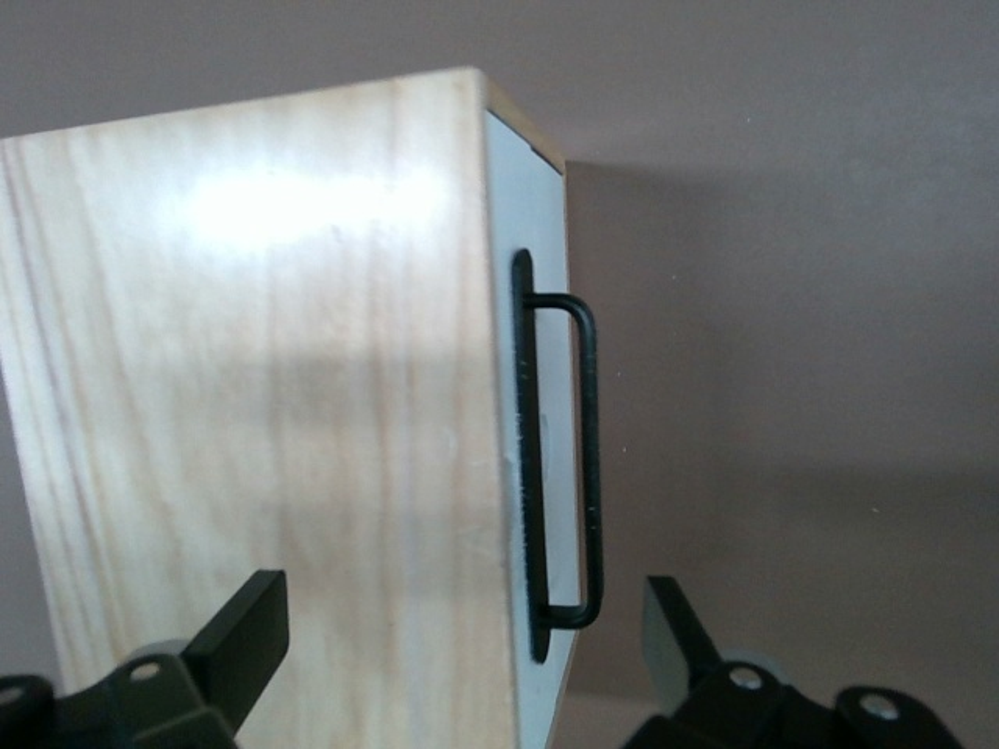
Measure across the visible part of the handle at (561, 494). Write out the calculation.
Physical size ~ 16.0 cm
Edge pixels: (553, 294), (567, 627)
Size in the image = sqrt((567 - 553)**2 + (627 - 294)**2) = 333 px
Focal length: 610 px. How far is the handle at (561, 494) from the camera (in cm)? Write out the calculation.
Depth = focal length * physical size / size in the image = 610 * 16.0 / 333 = 29.3 cm
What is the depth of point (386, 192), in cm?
23.2
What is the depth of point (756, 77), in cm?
38.0
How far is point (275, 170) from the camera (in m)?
0.242
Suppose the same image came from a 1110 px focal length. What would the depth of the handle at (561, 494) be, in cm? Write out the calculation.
Depth = focal length * physical size / size in the image = 1110 * 16.0 / 333 = 53.3 cm
